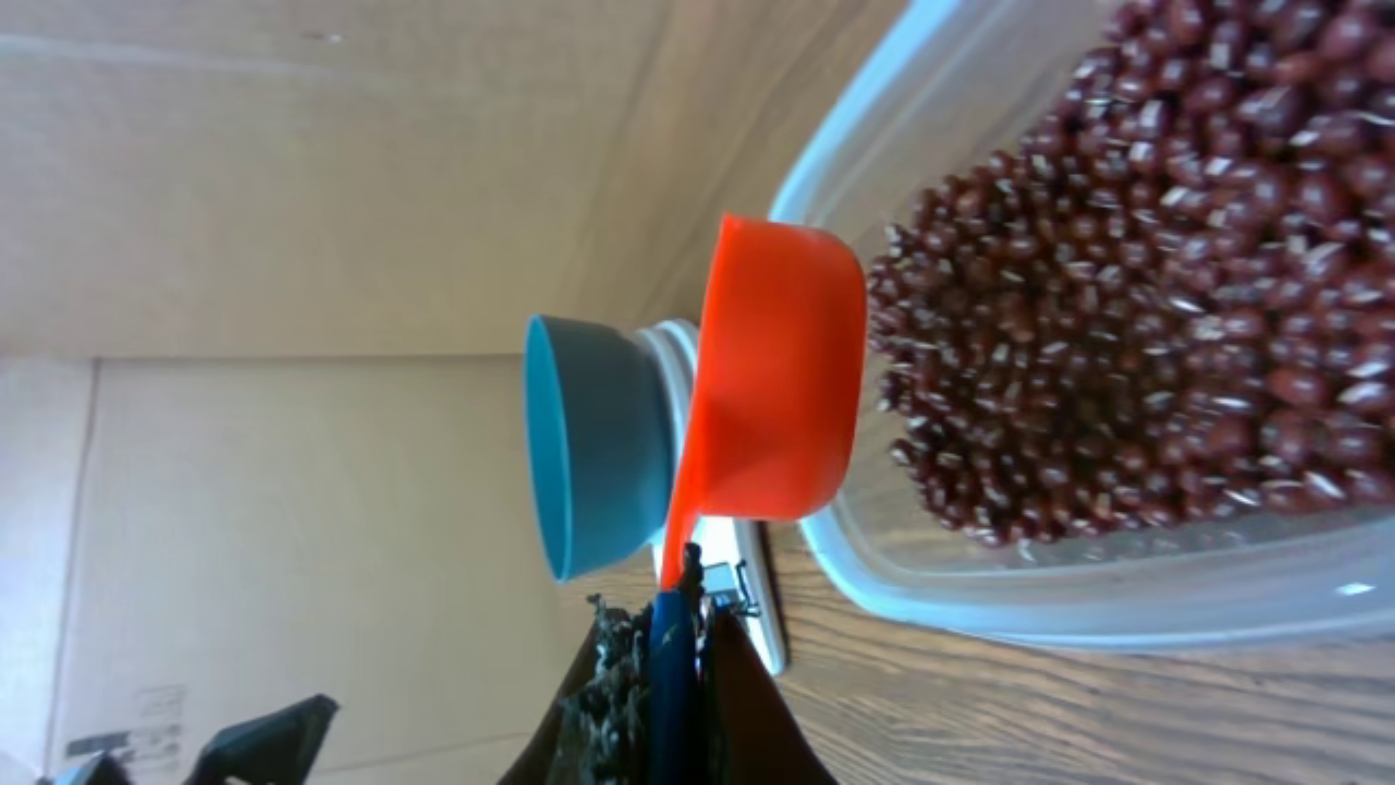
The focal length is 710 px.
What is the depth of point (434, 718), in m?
1.109
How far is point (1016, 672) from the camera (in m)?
0.222
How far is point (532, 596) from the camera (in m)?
1.185
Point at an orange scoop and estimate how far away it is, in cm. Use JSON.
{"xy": [768, 448], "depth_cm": 12.2}
